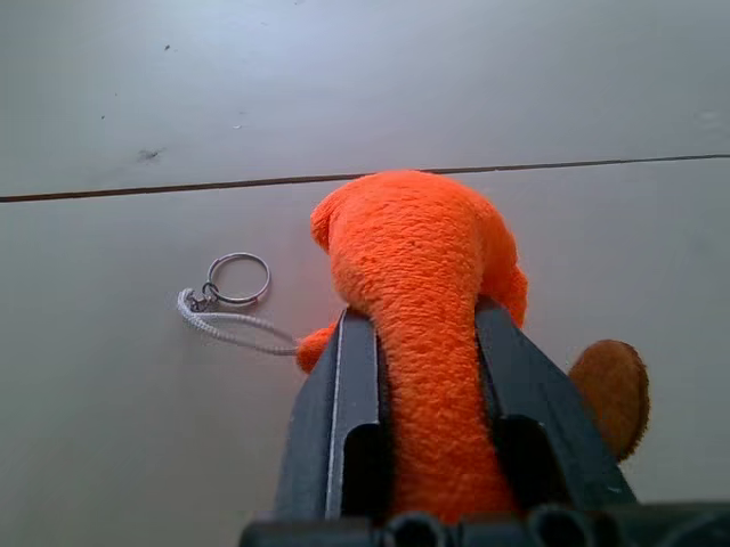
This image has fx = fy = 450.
point column 322, row 162 depth (from camera) (centimetres) ... 16
measured depth of the orange plush toy near column 428, row 296 (centimetres) ... 7
depth of point column 268, row 130 (centimetres) ... 16
measured distance point column 429, row 334 to point column 683, row 174 (centimetres) ... 16
